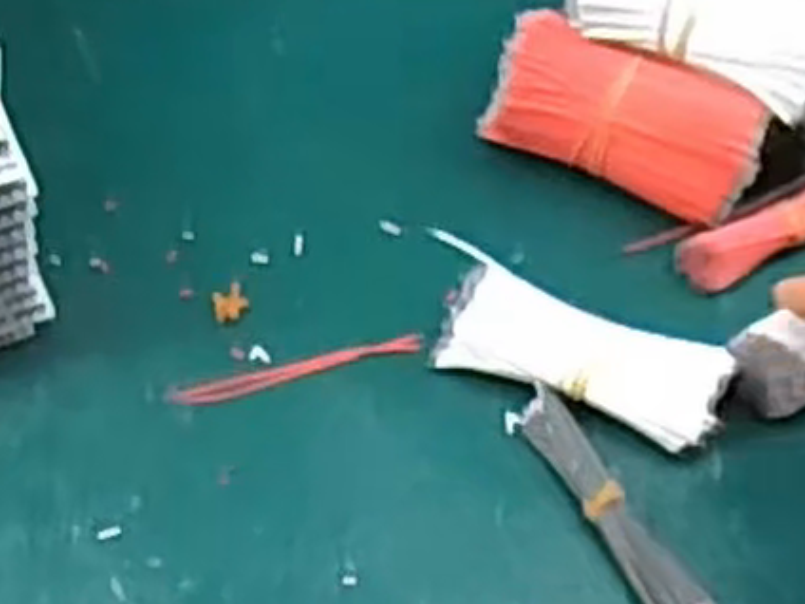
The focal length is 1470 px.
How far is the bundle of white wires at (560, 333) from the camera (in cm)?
47.4
